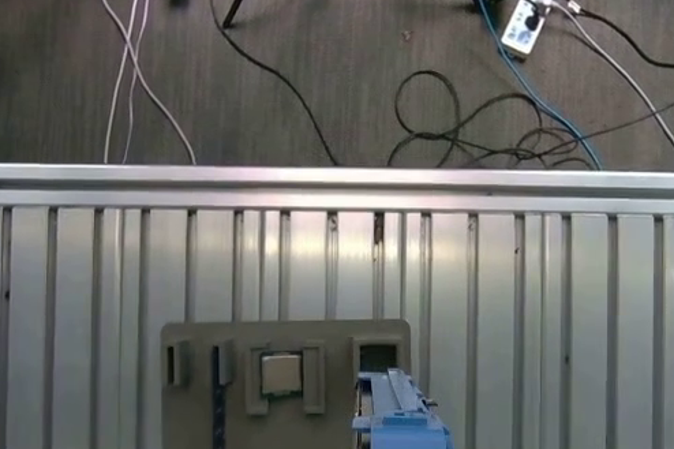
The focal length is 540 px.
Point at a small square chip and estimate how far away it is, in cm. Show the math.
Location: (281, 374)
Endpoints: (281, 352), (281, 395)
Span in pixels = 395 - 352 = 43 px
Physical span ~ 3.4 cm
Distance = focal length * physical span / span in pixels = 540 * 3.4 / 43 = 42.7 cm
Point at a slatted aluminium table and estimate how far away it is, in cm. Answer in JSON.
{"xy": [614, 374], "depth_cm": 46.1}
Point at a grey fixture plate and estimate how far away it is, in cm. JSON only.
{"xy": [284, 431], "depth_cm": 44.9}
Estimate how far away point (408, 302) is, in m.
0.461
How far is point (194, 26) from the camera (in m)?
1.323
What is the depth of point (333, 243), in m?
0.466
